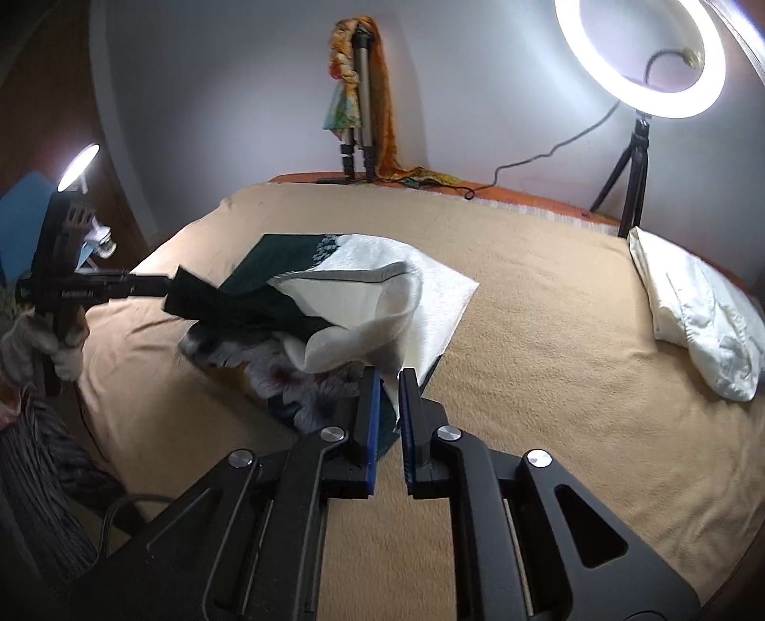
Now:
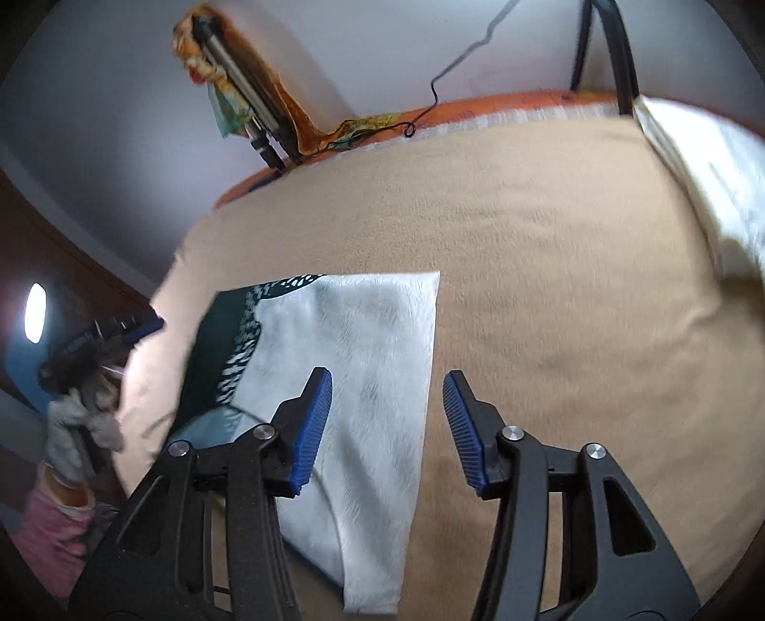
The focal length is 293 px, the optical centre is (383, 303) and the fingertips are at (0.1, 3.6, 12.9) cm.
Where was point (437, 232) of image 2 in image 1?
[480, 261]
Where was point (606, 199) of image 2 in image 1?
[592, 279]
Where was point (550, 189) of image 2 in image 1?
[559, 263]
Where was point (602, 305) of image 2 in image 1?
[576, 328]
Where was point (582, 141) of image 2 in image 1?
[587, 243]
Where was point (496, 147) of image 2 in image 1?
[529, 228]
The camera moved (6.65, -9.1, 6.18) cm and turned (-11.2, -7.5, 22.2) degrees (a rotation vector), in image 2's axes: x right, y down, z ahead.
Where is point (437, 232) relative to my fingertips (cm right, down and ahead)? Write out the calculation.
Match in image 1: (480, 261)
Lens distortion: small
Without the rotation = (480, 261) rotated by (11.2, 7.5, -22.2) degrees = (494, 151)
Shift in y = 151 - 232 = -81 px
Pixels from centre = 151 - 303 = -152 px
Depth = (focal length × move down - pixels from centre × move ahead) / shift = (293 × (-9.1) - (-152) × 6.18) / (-81) = (-2666.3 - (-939.36)) / (-81) = -1726.94 / (-81) = 21.3 cm
Right of the camera ≈ 4.1 cm
Down from the camera ≈ -5.4 cm
Offset = (right, down, depth) - fingertips = (4.1, -5.4, 21.3) - (0.1, 3.6, 12.9) = (4.0, -9.0, 8.4) cm
Would closing now pinch that exact spot? no
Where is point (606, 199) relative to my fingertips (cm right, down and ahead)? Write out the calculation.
Match in image 1: (592, 279)
Lens distortion: too large to triangulate
Estimated depth ≈ 15.2 cm
Right of the camera ≈ 15.8 cm
Down from the camera ≈ -7.3 cm
Offset = (right, down, depth) - fingertips = (15.8, -7.3, 15.2) - (0.1, 3.6, 12.9) = (15.7, -10.9, 2.3) cm
Would closing now pinch that exact spot? no
